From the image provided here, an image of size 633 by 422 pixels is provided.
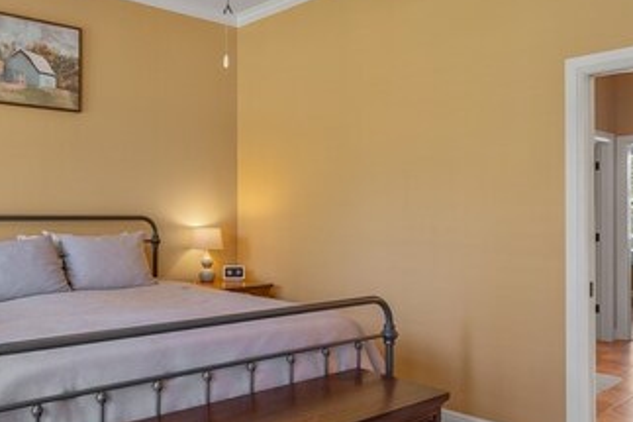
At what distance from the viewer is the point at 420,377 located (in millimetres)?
4205

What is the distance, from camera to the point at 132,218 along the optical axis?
4.66m

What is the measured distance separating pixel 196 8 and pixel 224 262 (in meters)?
2.30

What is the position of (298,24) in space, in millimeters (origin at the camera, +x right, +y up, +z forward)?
(-181, 1561, 5055)

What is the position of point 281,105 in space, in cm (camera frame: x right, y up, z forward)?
(-34, 92, 520)

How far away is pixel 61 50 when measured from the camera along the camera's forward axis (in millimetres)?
4227

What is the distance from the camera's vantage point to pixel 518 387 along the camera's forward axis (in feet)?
12.4

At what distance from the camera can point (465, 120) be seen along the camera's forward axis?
4031mm

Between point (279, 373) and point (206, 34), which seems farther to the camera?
point (206, 34)

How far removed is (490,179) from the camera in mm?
3917

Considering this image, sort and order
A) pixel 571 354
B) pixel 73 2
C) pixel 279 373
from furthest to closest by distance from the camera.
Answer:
pixel 73 2 → pixel 571 354 → pixel 279 373

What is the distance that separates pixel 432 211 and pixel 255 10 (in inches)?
99.9

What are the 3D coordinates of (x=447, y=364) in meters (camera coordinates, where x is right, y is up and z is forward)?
(0.84, -1.02, 4.08)

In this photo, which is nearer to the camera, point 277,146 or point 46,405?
point 46,405

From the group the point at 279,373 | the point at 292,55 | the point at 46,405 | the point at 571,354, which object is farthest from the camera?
the point at 292,55

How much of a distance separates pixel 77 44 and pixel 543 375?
3901mm

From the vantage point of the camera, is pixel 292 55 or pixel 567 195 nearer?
pixel 567 195

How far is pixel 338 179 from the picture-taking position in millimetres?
4744

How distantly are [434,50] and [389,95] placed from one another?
0.43 metres

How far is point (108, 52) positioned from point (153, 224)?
1.44m

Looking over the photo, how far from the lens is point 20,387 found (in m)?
1.79

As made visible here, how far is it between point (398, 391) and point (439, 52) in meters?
2.46

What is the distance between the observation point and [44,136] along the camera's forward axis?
4.15 metres
